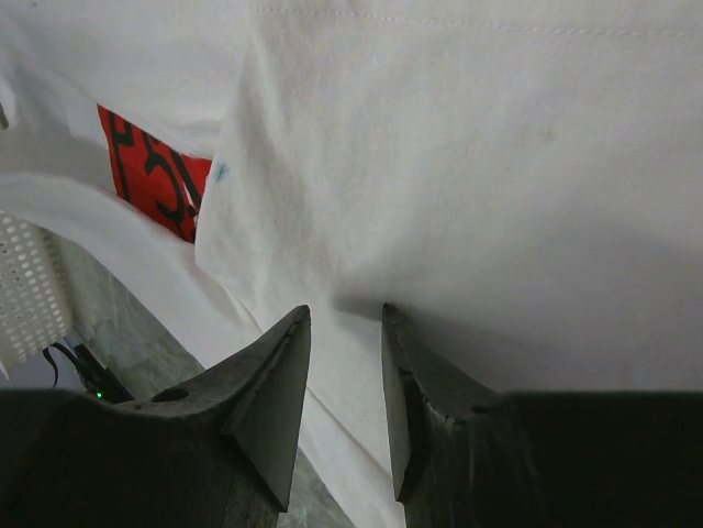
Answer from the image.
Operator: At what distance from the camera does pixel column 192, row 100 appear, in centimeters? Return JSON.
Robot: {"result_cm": 17.9}
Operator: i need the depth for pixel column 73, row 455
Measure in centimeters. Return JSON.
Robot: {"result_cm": 3.6}
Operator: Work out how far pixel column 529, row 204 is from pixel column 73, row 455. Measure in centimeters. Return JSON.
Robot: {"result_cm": 9.9}
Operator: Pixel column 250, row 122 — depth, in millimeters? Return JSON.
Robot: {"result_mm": 151}
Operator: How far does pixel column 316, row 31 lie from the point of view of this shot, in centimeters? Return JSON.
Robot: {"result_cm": 12.5}
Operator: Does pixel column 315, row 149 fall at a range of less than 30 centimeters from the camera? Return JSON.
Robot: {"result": true}
